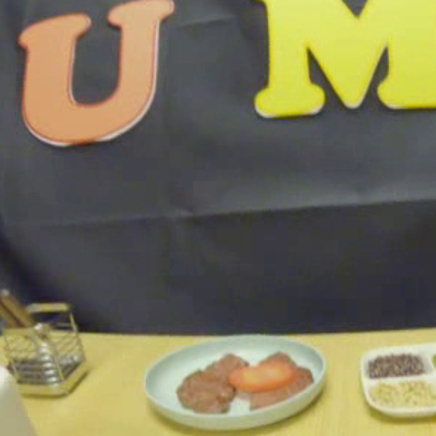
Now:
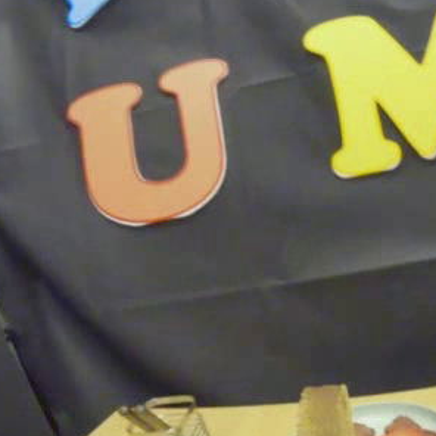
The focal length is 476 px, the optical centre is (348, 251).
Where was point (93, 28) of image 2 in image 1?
out of view
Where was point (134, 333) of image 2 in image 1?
[40, 257]
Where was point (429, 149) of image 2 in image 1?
[353, 98]
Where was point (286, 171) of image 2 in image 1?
[211, 106]
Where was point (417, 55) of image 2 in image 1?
[355, 9]
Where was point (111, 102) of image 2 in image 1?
[61, 30]
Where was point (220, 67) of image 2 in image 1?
[167, 5]
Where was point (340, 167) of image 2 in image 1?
[263, 106]
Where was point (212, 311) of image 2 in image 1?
[116, 240]
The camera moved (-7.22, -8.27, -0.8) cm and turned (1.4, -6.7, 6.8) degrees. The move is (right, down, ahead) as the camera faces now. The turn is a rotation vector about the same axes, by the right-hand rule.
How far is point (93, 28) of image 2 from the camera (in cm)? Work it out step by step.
In image 1: out of view, so can't triangulate
Depth by eye ≈ 74.2 cm
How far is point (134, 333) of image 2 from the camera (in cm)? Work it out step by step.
In image 1: (40, 257)
Lens distortion: too large to triangulate
Depth by eye ≈ 80.3 cm
